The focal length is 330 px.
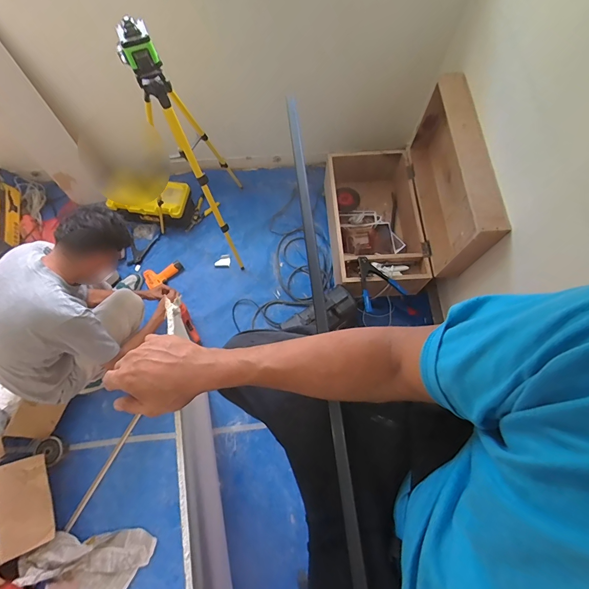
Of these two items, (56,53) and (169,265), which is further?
(169,265)

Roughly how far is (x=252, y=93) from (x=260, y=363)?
1.527 meters

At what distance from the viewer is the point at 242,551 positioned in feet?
4.409

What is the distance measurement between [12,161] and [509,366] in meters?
2.345

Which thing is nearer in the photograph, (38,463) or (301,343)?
(301,343)

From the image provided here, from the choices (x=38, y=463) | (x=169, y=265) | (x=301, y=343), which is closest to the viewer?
(x=301, y=343)

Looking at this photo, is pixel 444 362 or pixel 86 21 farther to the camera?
pixel 86 21

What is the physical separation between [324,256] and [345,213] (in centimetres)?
24.5

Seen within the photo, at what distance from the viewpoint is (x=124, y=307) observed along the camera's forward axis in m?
1.279

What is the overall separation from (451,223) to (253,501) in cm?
140.4

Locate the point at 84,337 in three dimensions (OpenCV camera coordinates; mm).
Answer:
(-657, 135, 1047)

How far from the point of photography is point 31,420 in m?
1.360

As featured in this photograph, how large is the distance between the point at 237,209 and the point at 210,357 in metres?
1.496

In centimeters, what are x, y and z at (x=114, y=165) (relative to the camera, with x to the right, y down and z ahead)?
(-91.9, -66.0, 171.0)

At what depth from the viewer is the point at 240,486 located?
141.6 centimetres

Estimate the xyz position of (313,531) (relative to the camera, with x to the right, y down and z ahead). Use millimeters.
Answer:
(24, 302, 426)

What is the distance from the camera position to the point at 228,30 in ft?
4.179

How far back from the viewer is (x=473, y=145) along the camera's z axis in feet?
3.560

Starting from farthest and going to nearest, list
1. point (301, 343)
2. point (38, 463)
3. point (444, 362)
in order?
point (38, 463), point (301, 343), point (444, 362)

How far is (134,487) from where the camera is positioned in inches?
56.38

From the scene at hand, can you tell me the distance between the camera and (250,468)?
145.6cm

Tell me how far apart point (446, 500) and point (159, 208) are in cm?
164.7

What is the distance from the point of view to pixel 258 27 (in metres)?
1.313
